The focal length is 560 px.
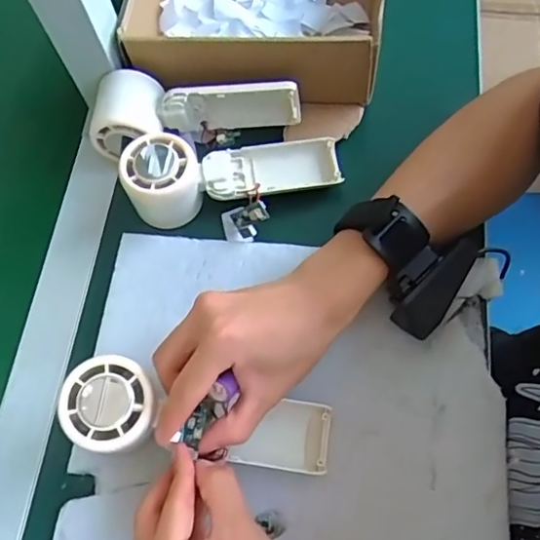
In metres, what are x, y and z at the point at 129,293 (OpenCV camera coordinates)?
(-0.106, 0.018, 0.417)

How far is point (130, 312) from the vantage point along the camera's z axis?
16.37 inches

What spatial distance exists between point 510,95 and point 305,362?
0.240 meters

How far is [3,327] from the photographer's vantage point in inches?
35.64

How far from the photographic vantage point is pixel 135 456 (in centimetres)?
36.9

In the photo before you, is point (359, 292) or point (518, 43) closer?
point (359, 292)

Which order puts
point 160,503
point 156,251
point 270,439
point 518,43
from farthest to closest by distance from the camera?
point 518,43, point 156,251, point 270,439, point 160,503

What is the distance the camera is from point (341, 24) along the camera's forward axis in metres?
0.506

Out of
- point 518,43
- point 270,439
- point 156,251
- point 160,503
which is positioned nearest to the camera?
point 160,503

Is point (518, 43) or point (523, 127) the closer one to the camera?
point (523, 127)

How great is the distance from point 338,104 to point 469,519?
32.8cm

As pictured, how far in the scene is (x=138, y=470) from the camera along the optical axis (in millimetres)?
365

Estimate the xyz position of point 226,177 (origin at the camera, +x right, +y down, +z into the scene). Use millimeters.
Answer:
(-34, -71, 430)

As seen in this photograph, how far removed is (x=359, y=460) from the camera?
1.184 ft

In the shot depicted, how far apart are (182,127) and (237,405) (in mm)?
241

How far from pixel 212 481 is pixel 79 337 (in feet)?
0.533

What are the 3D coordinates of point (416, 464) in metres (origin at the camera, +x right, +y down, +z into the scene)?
(0.094, 0.124, 0.356)

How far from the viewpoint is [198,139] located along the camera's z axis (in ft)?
1.546

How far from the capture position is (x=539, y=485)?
386 mm

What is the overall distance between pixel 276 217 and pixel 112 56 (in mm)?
182

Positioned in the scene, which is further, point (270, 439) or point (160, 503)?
point (270, 439)

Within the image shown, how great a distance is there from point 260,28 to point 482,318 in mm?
315

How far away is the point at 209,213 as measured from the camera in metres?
0.448
